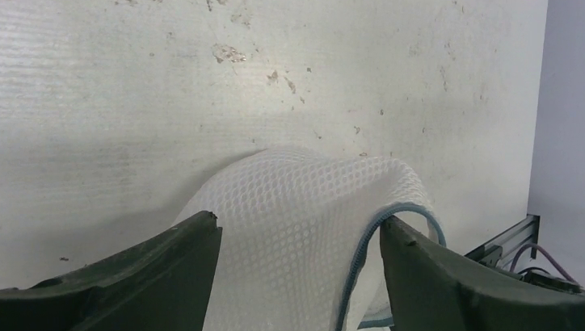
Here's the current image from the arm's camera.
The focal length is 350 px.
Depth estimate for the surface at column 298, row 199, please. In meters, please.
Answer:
0.175 meters
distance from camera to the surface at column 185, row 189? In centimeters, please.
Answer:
20.4 centimeters
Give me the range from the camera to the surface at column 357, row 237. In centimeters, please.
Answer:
15.7 centimeters
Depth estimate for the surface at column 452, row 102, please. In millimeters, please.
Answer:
405 millimeters
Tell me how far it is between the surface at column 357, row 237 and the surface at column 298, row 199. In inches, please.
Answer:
1.4 inches
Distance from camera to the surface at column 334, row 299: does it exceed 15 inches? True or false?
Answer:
false
